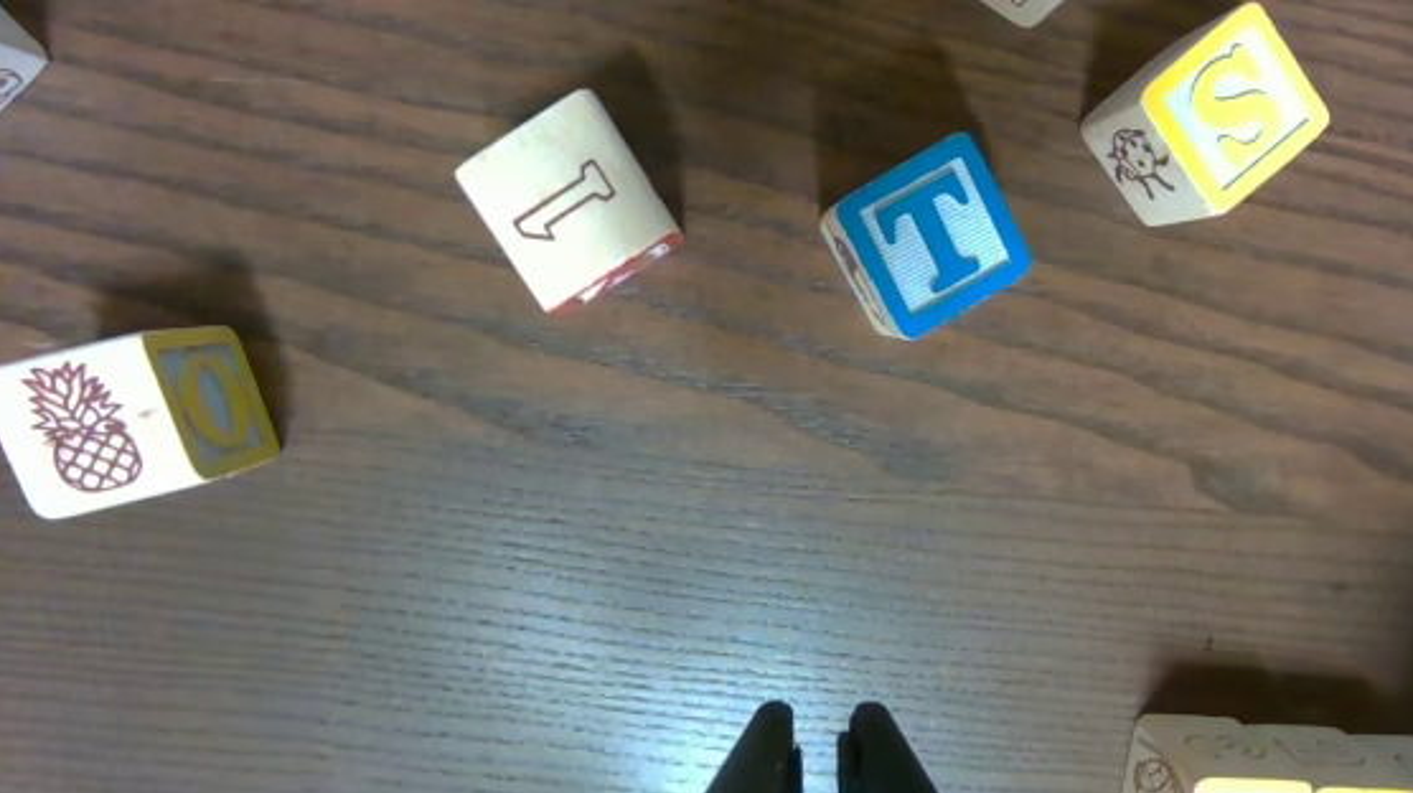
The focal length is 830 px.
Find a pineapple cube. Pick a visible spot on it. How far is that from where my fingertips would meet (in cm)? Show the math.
Where the fingertips would meet: at (805, 751), depth ~ 9.5 cm
Pineapple cube: at (135, 413), depth ~ 15.1 cm
Forward = object depth - fingertip depth = 15.1 - 9.5 = 5.6 cm
Right of the fingertips ~ -12.5 cm
Down from the fingertips ~ -4.2 cm
Distance = sqrt(forward**2 + right**2 + down**2) = sqrt(5.6**2 + (-12.5)**2 + (-4.2)**2) = 14.3 cm
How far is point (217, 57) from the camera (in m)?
0.168
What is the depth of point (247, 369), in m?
0.178
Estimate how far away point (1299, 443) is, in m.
0.207
